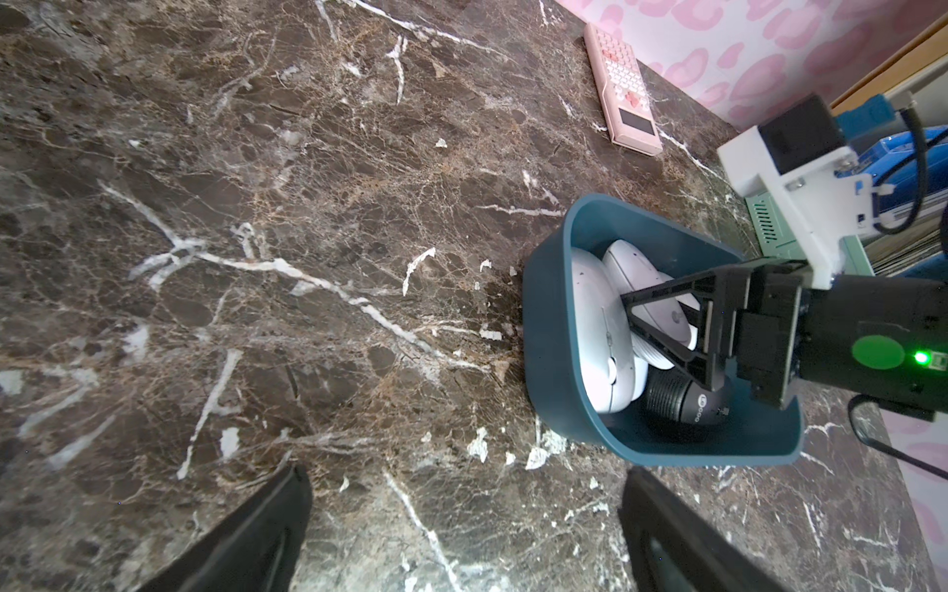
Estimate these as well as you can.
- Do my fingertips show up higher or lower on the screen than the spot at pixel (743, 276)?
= Lower.
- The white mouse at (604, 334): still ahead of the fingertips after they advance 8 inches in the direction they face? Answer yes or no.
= No.
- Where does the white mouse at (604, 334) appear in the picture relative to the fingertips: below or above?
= Above.
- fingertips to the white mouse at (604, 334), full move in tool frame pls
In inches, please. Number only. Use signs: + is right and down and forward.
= 3.7, 1.3, 4.8
